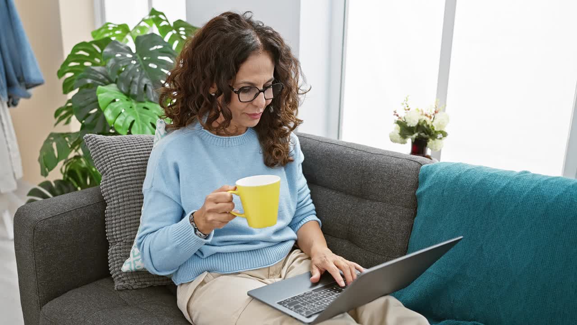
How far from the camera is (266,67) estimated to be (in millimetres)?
1338

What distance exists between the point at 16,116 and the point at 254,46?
3208mm

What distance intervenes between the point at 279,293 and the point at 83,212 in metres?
0.72

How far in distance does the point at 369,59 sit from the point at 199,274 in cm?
159

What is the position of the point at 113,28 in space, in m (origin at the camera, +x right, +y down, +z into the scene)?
(-0.96, -0.73, 2.61)

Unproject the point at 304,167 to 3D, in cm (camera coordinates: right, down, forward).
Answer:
(6, 2, 178)

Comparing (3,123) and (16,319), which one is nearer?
(16,319)

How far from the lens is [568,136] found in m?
1.83

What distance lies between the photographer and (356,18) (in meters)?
2.49

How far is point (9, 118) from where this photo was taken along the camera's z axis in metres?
3.17

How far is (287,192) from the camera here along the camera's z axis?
149cm

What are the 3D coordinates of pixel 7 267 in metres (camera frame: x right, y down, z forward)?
(-1.54, 0.58, 2.62)

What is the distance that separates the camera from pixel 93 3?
3.54 m

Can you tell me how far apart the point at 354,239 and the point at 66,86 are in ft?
6.32

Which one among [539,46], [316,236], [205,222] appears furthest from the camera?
[539,46]

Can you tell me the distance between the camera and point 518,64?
1950mm

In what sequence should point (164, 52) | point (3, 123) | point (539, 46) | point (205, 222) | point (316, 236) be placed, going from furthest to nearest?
point (3, 123) → point (164, 52) → point (539, 46) → point (316, 236) → point (205, 222)

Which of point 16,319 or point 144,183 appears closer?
point 144,183

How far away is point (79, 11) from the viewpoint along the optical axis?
3439mm

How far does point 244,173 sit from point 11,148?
2415 millimetres

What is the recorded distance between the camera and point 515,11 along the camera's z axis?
1932 mm

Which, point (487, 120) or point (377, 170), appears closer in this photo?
point (377, 170)

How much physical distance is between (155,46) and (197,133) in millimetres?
1088
